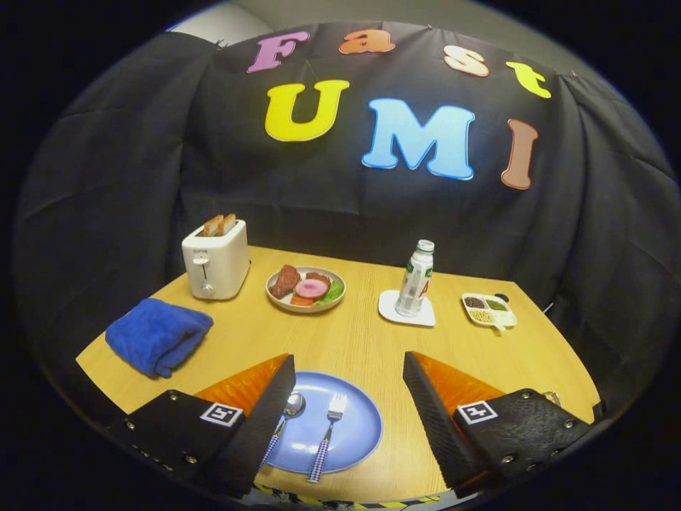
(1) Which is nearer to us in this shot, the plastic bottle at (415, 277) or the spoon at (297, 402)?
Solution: The spoon.
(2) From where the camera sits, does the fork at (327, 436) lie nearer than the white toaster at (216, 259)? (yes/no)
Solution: Yes.
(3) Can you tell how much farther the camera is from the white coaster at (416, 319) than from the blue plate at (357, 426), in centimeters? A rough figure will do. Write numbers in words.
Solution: Twenty-six centimetres.
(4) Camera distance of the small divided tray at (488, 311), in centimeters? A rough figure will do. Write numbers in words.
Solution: Fifty-one centimetres.
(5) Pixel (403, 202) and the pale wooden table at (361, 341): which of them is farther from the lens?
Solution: Pixel (403, 202).
